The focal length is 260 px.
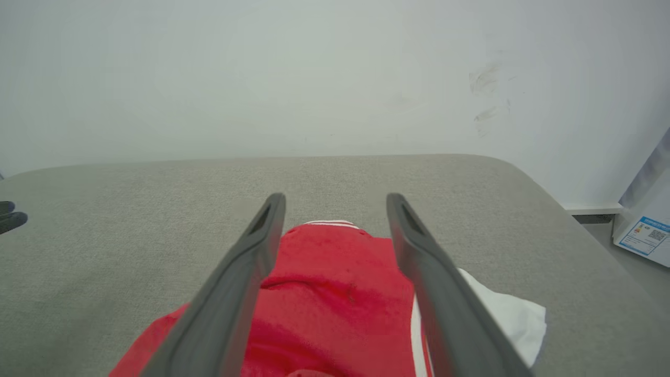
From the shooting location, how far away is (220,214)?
13.85 inches

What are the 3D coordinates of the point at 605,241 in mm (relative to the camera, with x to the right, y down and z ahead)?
(791, 164, 698)

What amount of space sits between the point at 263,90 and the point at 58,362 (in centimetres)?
54.4

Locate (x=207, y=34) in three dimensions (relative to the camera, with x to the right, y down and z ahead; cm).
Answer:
(-26.7, -31.8, 52.8)

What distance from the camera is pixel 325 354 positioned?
0.602 ft

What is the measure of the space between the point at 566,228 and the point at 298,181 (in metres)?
0.383

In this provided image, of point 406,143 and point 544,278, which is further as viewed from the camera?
point 406,143

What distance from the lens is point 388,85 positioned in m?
0.577

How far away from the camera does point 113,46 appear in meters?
0.540

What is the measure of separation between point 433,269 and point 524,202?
0.390 m

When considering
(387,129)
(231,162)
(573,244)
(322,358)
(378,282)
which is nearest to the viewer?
(322,358)

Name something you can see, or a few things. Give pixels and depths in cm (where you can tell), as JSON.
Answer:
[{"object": "blue-and-white printed label", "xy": [644, 236]}, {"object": "garment", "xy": [335, 293], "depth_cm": 23.0}]

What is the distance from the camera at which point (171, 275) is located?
0.274m

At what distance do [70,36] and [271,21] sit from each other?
1.514 ft

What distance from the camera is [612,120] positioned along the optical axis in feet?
1.981

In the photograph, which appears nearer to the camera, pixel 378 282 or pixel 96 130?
pixel 378 282

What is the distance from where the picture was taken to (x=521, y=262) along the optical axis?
0.282 metres

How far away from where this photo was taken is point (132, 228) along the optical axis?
33.6 cm
